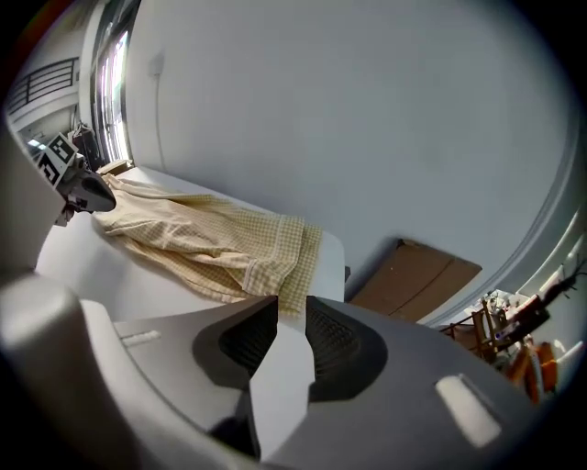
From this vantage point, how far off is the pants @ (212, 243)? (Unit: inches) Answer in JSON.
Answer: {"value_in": 8.2}
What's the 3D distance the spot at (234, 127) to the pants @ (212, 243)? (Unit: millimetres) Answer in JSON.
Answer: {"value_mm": 348}
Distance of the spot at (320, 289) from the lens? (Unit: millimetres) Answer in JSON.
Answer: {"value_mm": 175}
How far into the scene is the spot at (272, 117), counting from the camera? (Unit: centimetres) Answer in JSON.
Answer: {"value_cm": 29.8}
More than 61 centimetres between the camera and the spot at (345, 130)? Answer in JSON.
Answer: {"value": false}
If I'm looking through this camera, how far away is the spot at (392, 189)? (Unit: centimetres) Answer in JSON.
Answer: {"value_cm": 32.3}
